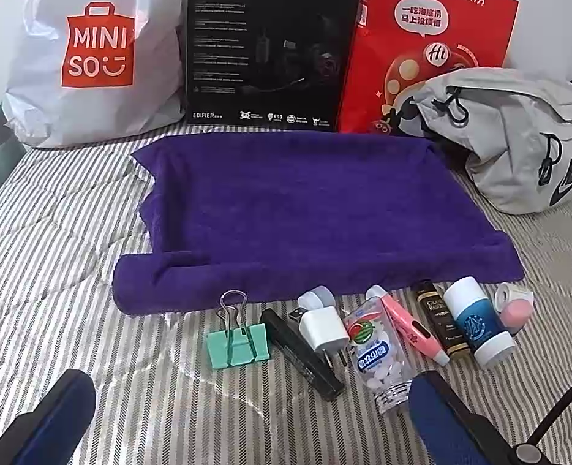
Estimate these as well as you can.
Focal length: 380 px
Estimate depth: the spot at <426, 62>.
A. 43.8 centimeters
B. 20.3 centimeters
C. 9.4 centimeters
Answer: A
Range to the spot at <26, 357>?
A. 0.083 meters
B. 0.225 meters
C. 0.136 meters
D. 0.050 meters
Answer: B
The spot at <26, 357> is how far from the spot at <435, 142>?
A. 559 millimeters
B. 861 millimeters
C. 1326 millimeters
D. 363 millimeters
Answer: A
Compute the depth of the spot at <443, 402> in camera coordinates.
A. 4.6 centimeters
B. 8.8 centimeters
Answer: B
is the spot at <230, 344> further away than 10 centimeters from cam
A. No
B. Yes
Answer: B
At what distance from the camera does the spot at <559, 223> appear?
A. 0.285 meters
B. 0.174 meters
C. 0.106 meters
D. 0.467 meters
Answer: D
